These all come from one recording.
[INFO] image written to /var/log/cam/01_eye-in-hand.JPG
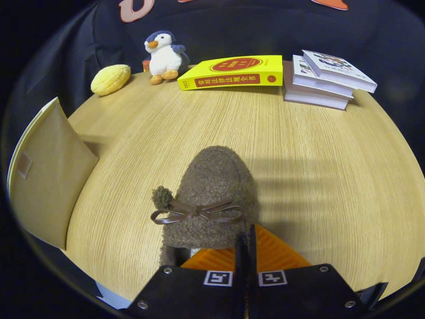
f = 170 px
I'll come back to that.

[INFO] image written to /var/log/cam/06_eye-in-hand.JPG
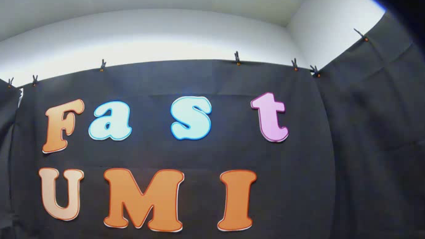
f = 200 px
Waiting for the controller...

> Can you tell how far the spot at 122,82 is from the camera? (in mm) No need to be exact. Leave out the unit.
1067
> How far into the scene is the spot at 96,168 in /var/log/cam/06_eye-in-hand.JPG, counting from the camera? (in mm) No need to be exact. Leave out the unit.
797
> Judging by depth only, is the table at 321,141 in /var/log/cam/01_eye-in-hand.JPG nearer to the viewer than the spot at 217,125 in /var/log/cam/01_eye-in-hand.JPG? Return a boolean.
True
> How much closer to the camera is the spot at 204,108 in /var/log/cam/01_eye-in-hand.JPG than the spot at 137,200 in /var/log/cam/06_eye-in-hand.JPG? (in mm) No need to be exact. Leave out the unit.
399
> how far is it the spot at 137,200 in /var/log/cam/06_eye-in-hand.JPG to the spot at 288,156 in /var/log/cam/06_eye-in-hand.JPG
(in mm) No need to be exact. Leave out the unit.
753
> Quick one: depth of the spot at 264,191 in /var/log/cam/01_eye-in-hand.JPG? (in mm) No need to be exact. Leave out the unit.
202
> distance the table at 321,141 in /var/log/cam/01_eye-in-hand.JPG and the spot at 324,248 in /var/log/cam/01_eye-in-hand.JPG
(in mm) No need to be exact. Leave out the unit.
198
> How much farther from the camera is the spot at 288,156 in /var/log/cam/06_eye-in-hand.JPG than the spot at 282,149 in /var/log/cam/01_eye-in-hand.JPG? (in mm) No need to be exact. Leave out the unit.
696
